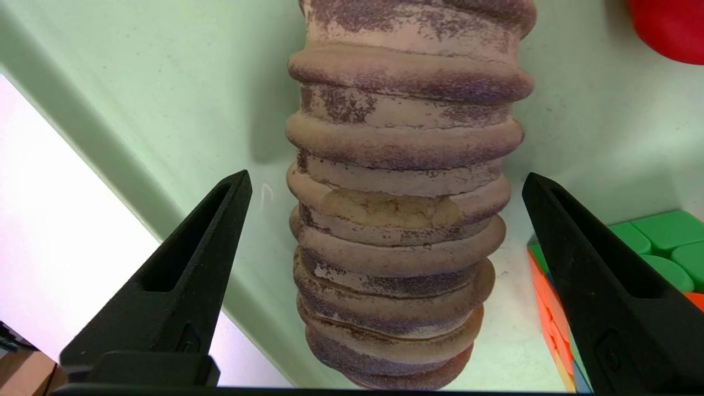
<question>How far is the ridged brown-and-cream loaf at (401,137) from me, looking through this camera? (in cm)</question>
<answer>7.8 centimetres</answer>
<question>How much is the distance from the surface at (230,128) to the surface at (221,284)? (in cm)</question>
<answer>6.0 centimetres</answer>
<question>Is the separation between the puzzle cube at (659,242) and the camera under 20 centimetres? Answer yes or no.</question>
<answer>yes</answer>
<question>What is the Euclidean distance between the ridged brown-and-cream loaf at (401,137) and the puzzle cube at (659,242)? (in cm)</question>
<answer>10.4 centimetres</answer>
<question>Looking at this photo, is the surface at (214,48) or the surface at (221,284) farther from where the picture was taken?</question>
<answer>the surface at (214,48)</answer>
<question>Order the surface at (522,29) and the surface at (230,128) by distance to the camera: which is closest?</question>
<answer>the surface at (522,29)</answer>
